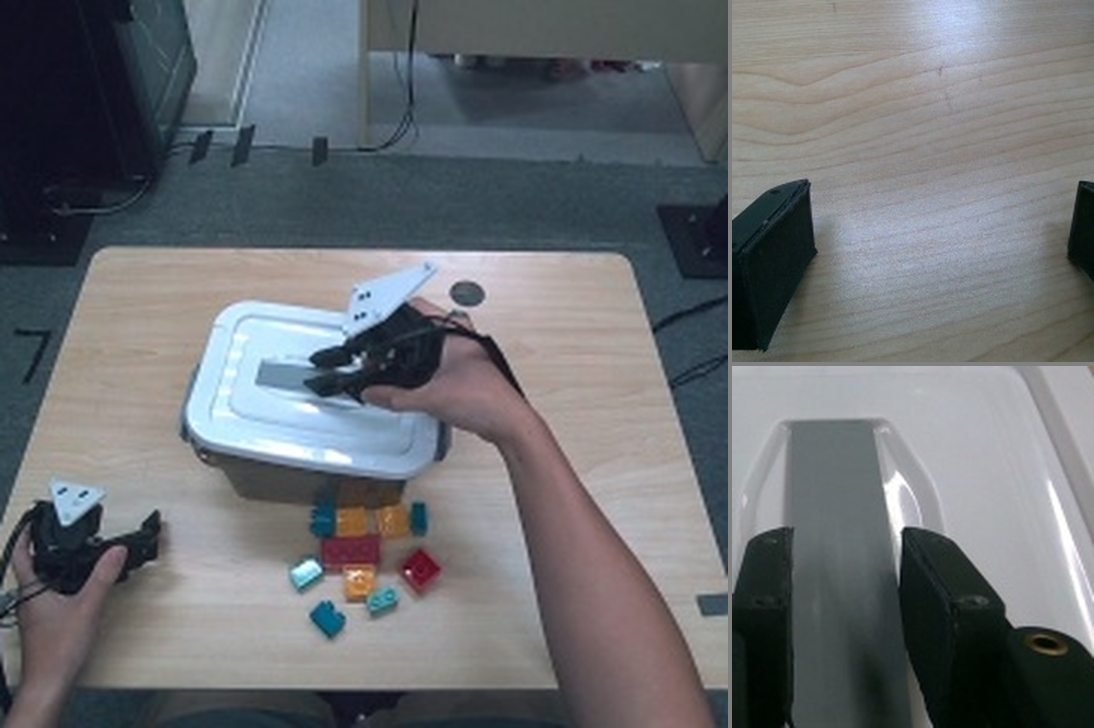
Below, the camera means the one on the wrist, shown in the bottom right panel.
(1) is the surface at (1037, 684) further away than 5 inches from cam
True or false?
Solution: false
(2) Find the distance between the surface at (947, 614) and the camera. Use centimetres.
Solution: 7.7 centimetres
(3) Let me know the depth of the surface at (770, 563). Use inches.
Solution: 3.3 inches
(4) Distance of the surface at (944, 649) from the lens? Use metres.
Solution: 0.079 metres
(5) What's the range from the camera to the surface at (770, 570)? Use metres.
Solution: 0.081 metres
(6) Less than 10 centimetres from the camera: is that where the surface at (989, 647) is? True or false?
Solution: true
